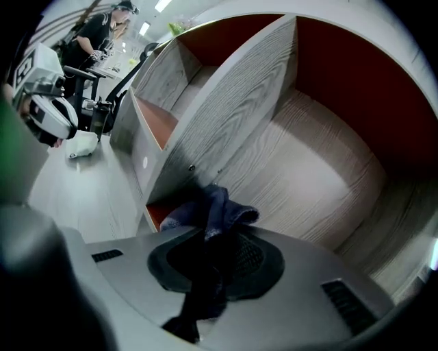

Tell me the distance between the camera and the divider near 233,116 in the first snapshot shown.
About 9.6 cm.
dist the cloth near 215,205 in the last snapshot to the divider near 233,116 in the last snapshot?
About 9.4 cm.
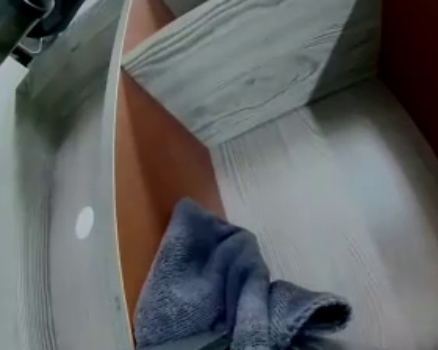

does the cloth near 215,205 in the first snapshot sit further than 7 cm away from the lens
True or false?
True.
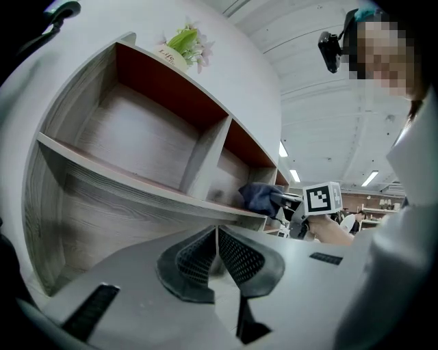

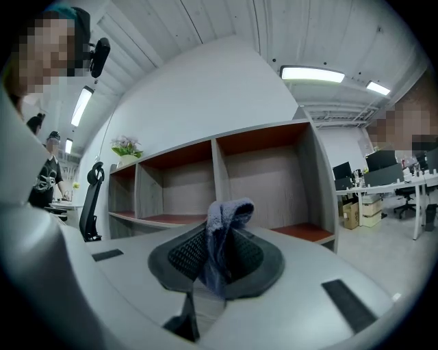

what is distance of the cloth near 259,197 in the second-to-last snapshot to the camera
About 32.6 cm.
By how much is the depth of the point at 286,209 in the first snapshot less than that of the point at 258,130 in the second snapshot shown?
10.8 cm.
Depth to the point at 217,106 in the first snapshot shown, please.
About 7.5 cm.
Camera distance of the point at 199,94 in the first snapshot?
About 6.5 cm.
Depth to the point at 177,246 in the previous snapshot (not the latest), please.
About 6.3 cm.
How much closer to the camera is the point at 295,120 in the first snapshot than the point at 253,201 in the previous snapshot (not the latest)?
18.3 cm.
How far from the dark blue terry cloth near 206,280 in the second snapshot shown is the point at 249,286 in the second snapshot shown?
About 2.6 cm.
